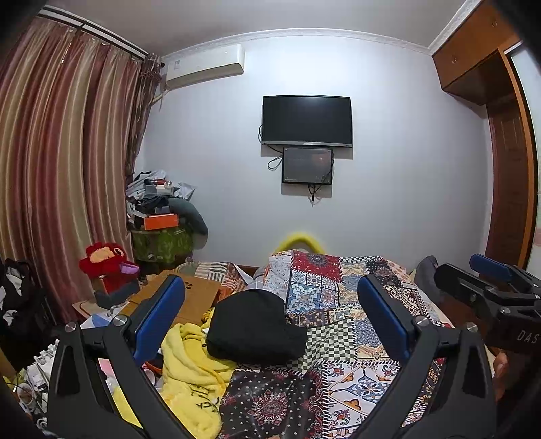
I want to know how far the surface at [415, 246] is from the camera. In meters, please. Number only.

1.55

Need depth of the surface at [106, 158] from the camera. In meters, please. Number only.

1.26

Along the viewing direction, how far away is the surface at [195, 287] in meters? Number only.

0.90

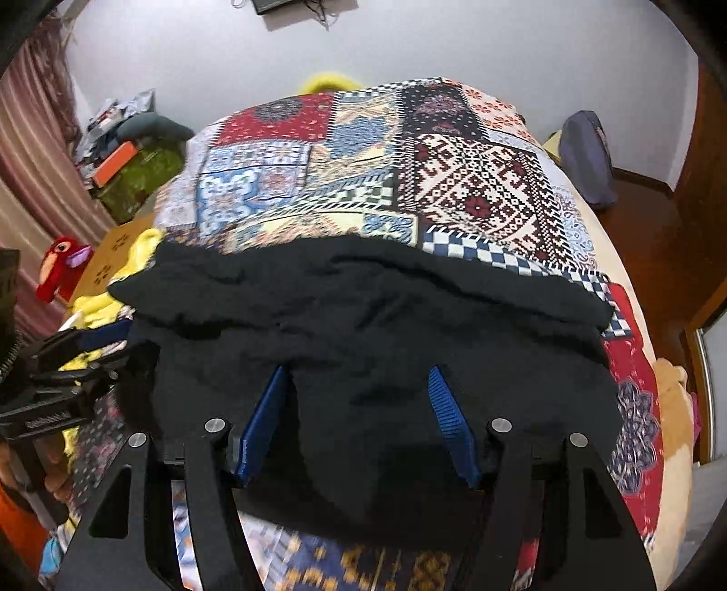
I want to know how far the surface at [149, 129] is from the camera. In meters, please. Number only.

0.98

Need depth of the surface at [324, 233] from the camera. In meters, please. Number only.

0.28

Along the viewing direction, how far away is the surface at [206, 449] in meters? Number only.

0.06

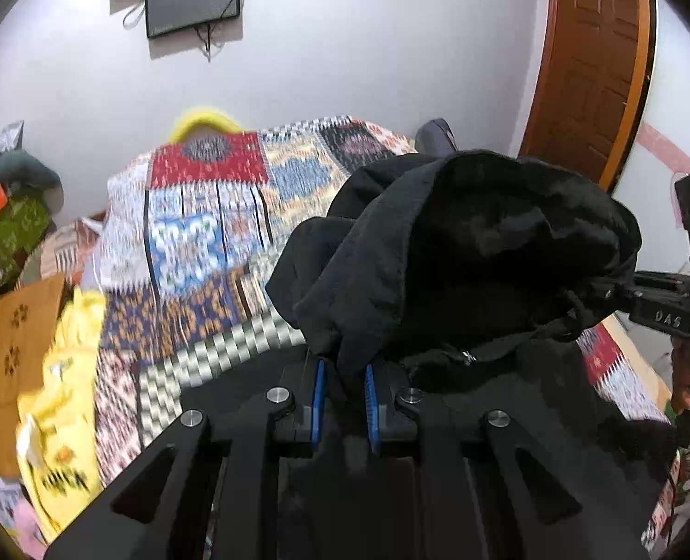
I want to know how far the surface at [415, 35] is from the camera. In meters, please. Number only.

1.00

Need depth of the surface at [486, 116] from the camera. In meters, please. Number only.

1.51

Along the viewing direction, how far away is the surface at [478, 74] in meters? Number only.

1.25

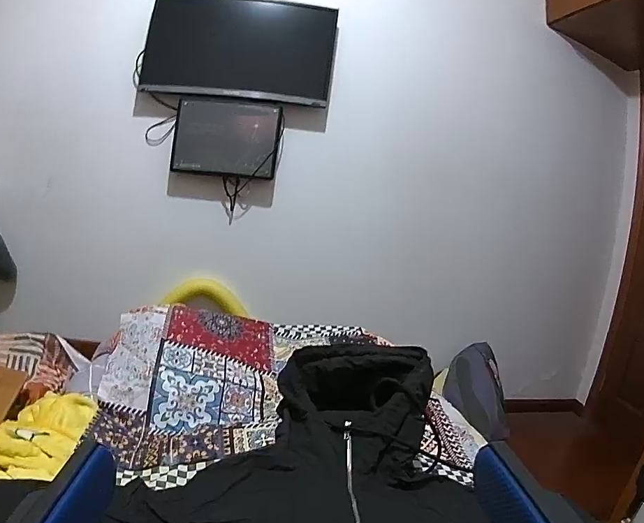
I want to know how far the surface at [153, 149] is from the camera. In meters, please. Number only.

1.55

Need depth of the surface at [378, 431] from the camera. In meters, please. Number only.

0.58

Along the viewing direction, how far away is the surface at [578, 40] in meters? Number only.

1.76

